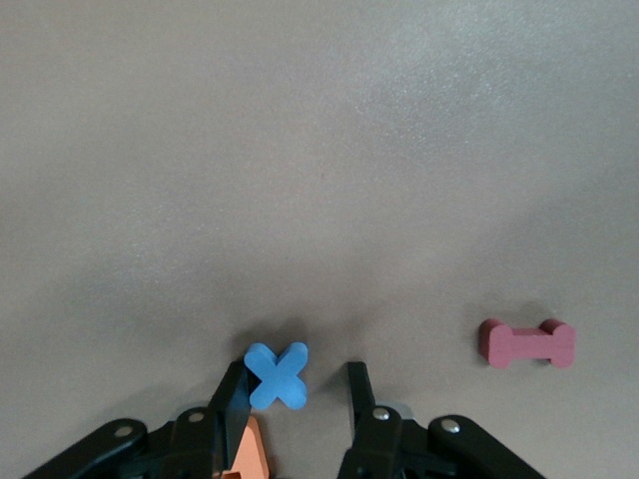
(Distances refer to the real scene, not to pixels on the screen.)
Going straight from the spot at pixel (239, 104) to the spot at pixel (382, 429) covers 12.0 cm.
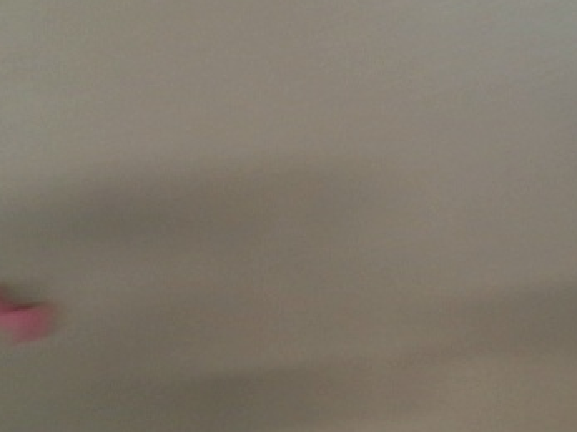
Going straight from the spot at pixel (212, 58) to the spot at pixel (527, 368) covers 18.9 cm.
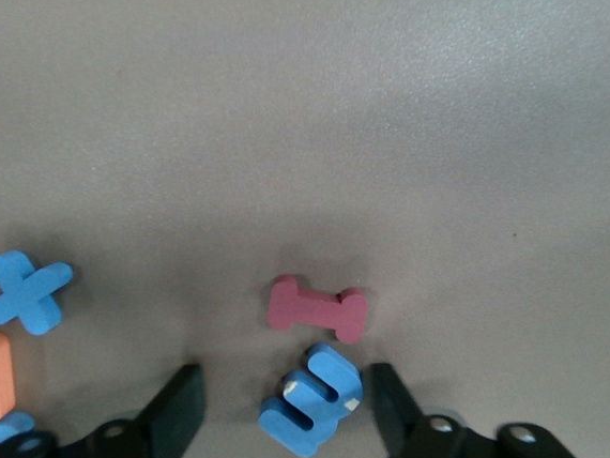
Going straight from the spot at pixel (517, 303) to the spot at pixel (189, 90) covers 13.1 cm.
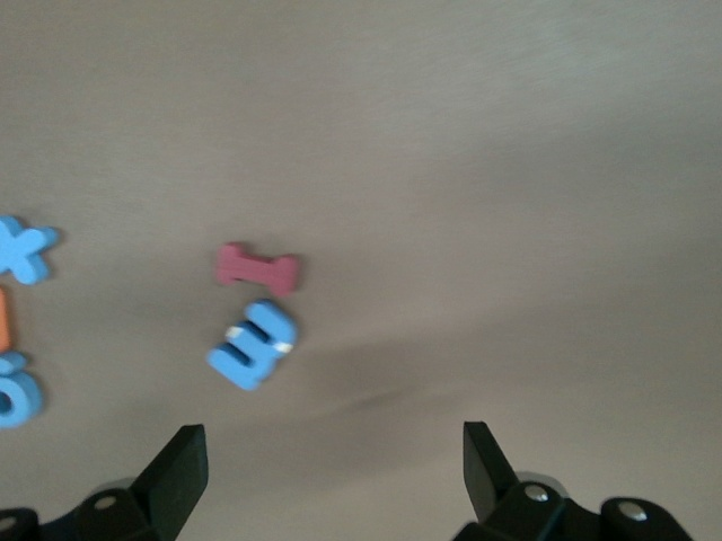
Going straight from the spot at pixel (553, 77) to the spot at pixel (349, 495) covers 20.8 cm.
